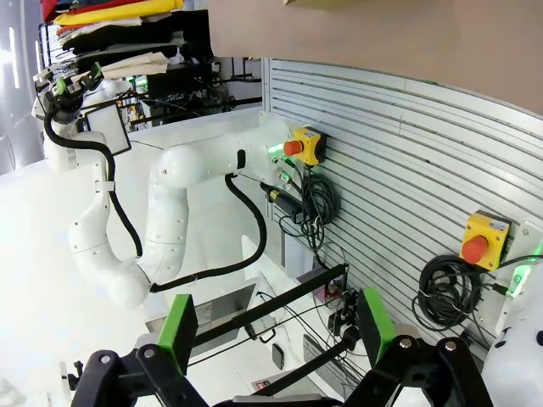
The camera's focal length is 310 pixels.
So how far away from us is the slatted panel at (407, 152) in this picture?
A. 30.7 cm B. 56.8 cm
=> B. 56.8 cm
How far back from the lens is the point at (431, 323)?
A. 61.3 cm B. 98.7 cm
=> A. 61.3 cm
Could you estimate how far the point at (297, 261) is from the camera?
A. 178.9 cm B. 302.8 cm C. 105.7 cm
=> C. 105.7 cm
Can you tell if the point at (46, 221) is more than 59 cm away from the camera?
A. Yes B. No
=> A. Yes
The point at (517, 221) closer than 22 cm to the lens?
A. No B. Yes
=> A. No
